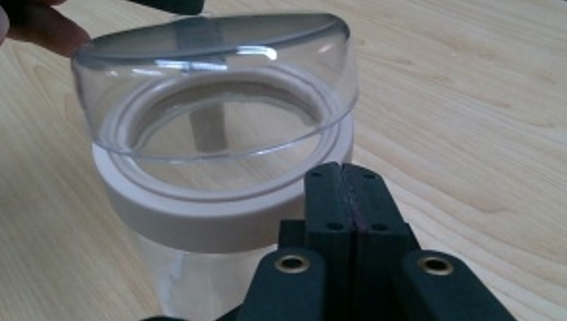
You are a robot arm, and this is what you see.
The extra depth of the spot at <394, 60> over the spot at <431, 264> is 28 cm.
distance from the spot at <469, 206> to the spot at <542, 75> is roughly 17 cm
The range from the camera to the spot at <6, 79> is 34 cm.
